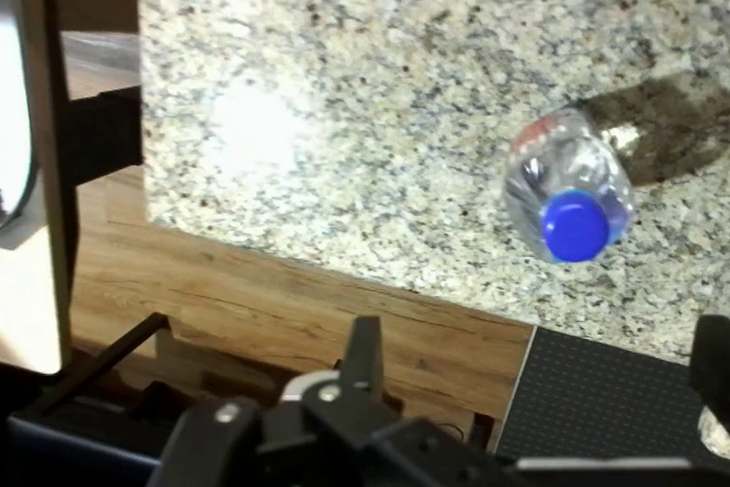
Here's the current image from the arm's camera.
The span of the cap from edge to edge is 0.03 meters.
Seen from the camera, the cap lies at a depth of 0.26 meters.
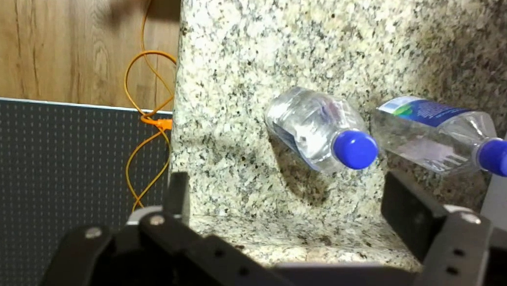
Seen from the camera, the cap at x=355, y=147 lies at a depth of 0.29 meters.
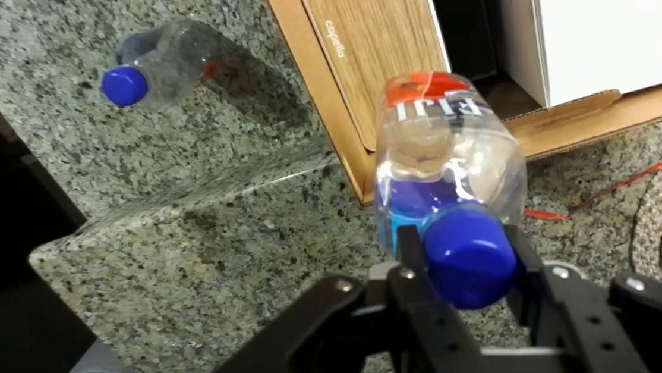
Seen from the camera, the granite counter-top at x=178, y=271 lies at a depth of 0.55 meters.
